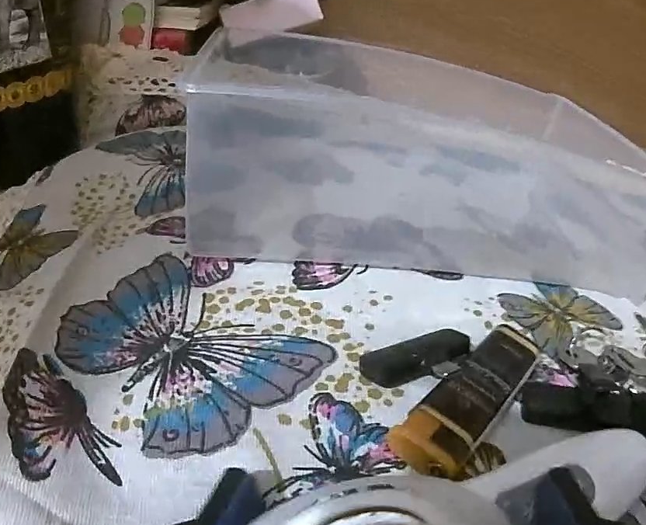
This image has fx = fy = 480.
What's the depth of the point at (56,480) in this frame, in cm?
10.2 cm
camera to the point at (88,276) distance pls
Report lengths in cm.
17.5 cm
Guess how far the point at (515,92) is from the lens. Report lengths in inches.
12.5 in
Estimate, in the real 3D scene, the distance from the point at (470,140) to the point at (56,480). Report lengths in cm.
17.6 cm
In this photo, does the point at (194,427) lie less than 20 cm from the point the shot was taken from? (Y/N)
Y
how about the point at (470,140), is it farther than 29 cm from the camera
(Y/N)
N
